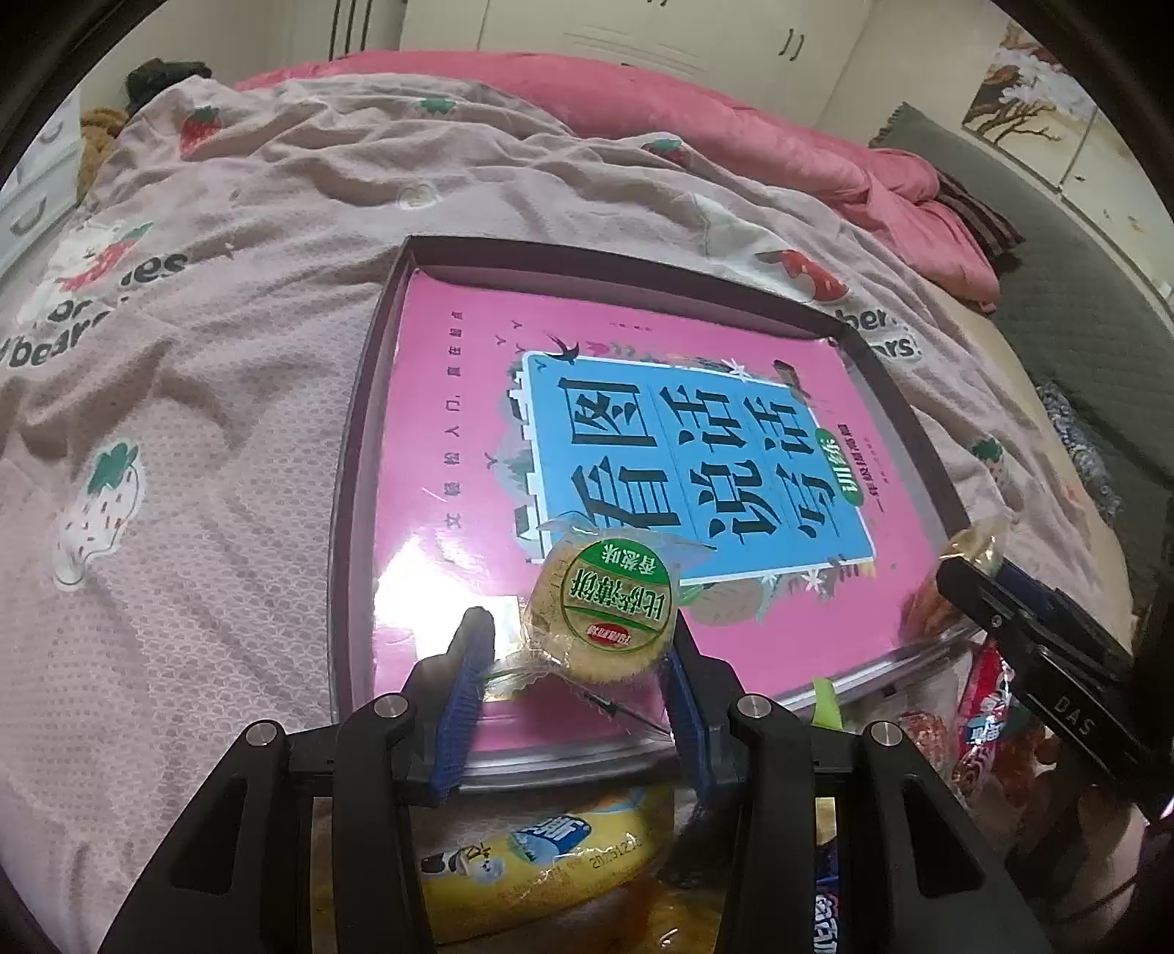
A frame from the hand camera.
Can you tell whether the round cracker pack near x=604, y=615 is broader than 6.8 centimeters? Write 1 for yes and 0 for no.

0

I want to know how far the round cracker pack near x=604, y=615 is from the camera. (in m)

0.102 meters

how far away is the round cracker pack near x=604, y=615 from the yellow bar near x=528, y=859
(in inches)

2.5 inches

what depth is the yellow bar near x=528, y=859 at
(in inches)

3.3 inches

